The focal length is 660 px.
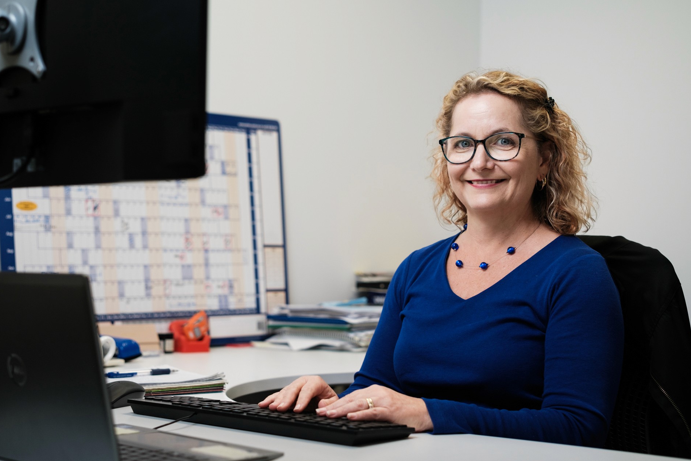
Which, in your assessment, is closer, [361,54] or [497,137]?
[497,137]

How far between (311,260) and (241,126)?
545 millimetres

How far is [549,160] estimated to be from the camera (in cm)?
148

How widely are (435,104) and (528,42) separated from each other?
0.46 m

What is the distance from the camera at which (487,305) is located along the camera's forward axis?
1.30 meters

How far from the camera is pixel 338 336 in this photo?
2.07 m

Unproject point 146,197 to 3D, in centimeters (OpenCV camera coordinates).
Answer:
(-63, -11, 210)

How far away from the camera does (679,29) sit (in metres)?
2.22

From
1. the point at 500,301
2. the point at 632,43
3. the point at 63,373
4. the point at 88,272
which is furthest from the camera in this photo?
the point at 632,43

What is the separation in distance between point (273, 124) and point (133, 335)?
0.87m

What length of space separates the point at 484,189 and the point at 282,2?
4.32 ft

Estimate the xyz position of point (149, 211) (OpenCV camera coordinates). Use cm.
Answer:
(-63, -6, 210)

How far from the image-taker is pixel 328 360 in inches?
73.3

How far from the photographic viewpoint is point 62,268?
76.9 inches

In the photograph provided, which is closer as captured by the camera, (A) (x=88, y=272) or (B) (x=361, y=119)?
(A) (x=88, y=272)

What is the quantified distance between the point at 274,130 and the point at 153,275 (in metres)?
0.66

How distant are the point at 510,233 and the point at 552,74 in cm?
149

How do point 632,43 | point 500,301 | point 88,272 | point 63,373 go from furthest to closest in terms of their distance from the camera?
point 632,43 → point 88,272 → point 500,301 → point 63,373

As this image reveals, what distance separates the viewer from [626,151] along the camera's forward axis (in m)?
2.38

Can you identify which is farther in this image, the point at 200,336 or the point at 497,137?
the point at 200,336

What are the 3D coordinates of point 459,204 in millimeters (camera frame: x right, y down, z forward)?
(286, -65, 1667)

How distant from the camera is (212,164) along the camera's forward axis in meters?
2.22

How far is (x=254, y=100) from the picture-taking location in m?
2.32
